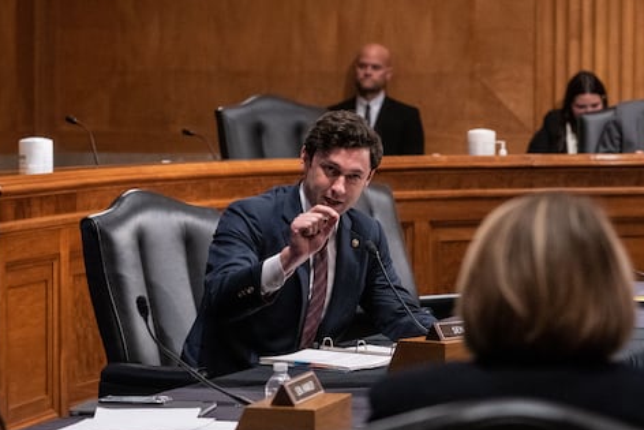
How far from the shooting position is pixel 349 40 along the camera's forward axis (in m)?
12.6

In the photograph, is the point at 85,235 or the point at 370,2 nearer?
the point at 85,235

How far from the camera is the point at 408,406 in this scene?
258 centimetres

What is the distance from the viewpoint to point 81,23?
13.1 m

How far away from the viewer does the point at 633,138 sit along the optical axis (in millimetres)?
10202

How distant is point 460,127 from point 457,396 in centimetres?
996

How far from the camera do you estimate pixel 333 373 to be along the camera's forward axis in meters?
4.77

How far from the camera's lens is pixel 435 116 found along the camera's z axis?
12468 mm

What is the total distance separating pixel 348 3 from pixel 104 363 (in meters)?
4.99

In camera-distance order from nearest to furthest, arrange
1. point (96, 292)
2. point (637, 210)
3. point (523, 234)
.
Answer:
point (523, 234) < point (96, 292) < point (637, 210)

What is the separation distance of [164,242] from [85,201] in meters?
2.12

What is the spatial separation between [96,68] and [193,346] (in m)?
7.80

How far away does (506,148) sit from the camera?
40.4 ft

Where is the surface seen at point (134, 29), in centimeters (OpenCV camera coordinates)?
(-117, -116, 1295)

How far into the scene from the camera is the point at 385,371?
483cm

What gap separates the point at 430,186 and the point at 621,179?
2.85 feet

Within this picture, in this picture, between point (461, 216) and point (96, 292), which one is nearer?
point (96, 292)

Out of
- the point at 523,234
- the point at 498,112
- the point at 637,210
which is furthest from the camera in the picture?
the point at 498,112

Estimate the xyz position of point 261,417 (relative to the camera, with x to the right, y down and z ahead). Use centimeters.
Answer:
(-10, 35, 356)

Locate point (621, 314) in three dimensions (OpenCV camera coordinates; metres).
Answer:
(0.37, 0.12, 2.55)

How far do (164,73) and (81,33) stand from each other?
632mm

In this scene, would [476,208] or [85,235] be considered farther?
[476,208]

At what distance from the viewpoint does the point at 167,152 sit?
1285 cm
